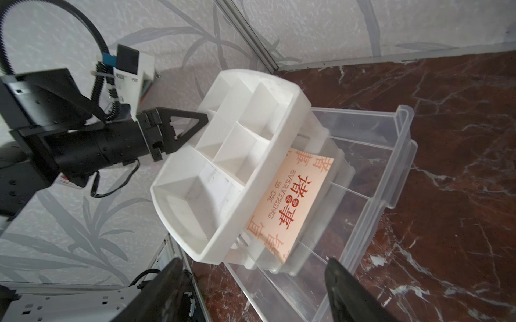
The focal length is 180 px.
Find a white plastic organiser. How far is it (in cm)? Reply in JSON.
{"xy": [212, 181], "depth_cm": 31.0}
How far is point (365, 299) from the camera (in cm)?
6.6
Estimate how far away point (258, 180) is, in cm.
22.4
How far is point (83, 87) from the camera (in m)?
0.489
